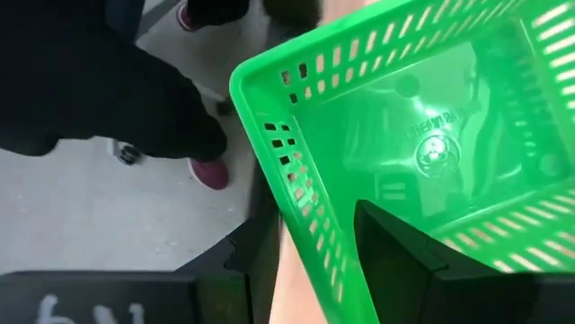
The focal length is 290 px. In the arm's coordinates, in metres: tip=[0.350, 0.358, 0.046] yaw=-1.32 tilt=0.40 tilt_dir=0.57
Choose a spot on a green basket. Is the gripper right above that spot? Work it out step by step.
Green basket: at (406, 108)
Spot straight below the gripper: (318, 211)
Gap right in the image: about 0.047 m
Gap up in the image: about 0.050 m
Image right, in the arm's axes = (cos(yaw), sin(yaw)) = (cos(-1.32), sin(-1.32)) = (0.248, -0.969)
Image up, in the arm's axes = (-sin(yaw), cos(yaw)) = (0.969, 0.248)
Move = gap right * image right + gap up * image up = 0.047 * (0.248, -0.969) + 0.050 * (0.969, 0.248) = (0.060, -0.033) m
New position = tip + move = (0.350, 0.358) + (0.060, -0.033) = (0.410, 0.325) m
Distance to move = sqrt(0.060^2 + (-0.033)^2) = 0.068 m
Lined up (within 0.02 m)? 0.068 >= 0.02, so no
